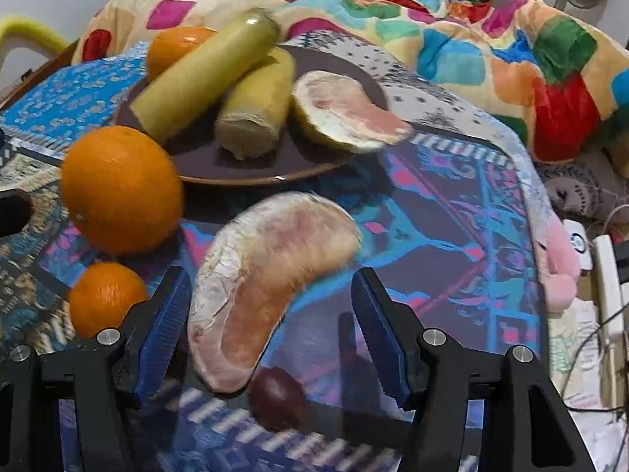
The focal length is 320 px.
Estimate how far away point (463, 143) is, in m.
0.204
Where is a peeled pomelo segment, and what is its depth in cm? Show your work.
Location: (291, 240)
Endpoints: (212, 244), (287, 307)
Span in the image = √((287 − 212)² + (307 − 244)²) = 98 px
True span ≈ 4.0 cm
Distance = focal length × true span / span in the image = 320 × 4.0 / 98 = 13.1 cm
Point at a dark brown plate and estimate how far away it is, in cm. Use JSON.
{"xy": [199, 158], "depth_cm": 18.7}
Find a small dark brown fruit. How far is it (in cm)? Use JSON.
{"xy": [277, 396], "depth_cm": 9.8}
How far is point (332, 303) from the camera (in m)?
0.134
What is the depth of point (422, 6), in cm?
68.5
